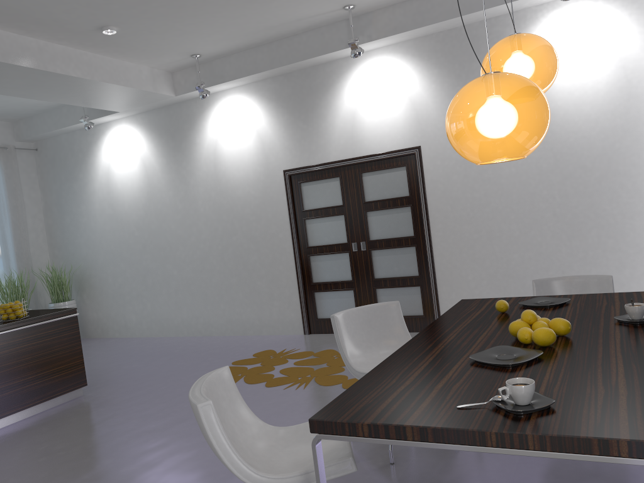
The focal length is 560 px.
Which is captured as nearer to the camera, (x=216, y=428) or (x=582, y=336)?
(x=216, y=428)

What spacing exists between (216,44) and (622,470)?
5.55 meters

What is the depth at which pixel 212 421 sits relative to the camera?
6.62ft

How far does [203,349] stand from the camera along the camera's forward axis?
22.3 ft

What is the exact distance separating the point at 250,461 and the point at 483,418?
1000 mm

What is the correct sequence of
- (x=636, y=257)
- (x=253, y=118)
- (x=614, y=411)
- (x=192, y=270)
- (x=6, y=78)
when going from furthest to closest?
(x=192, y=270), (x=253, y=118), (x=6, y=78), (x=636, y=257), (x=614, y=411)

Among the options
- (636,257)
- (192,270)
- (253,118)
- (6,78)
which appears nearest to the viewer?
(636,257)

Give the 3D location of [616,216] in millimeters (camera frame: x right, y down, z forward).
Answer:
(2778, -235, 5269)

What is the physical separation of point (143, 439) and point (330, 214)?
3.48 m

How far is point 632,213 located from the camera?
5204 millimetres

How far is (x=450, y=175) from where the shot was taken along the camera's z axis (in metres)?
5.95

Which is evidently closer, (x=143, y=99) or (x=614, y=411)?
(x=614, y=411)

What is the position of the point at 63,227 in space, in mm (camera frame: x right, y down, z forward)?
(-4082, -224, 8818)

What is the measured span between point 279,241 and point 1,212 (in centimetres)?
445

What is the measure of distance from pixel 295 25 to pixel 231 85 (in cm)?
134

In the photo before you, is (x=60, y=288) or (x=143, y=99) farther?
(x=60, y=288)

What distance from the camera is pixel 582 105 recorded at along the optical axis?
531 centimetres

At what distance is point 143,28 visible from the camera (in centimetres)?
554

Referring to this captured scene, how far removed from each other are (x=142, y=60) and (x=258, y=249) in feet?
8.68

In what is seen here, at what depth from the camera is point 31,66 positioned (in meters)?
5.39

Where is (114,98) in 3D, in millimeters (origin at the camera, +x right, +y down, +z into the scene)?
(-2560, -1767, 6889)

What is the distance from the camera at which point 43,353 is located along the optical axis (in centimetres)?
501

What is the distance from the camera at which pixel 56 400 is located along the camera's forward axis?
16.9ft
